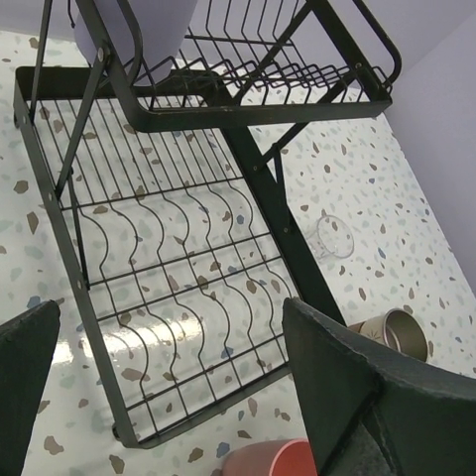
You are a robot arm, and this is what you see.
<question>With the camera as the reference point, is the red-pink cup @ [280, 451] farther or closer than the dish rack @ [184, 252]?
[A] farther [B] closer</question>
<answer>[B] closer</answer>
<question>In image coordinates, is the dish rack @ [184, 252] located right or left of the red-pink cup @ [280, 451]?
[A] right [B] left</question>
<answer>[B] left</answer>
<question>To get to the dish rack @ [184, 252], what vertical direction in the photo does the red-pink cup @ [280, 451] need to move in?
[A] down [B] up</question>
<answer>[B] up</answer>
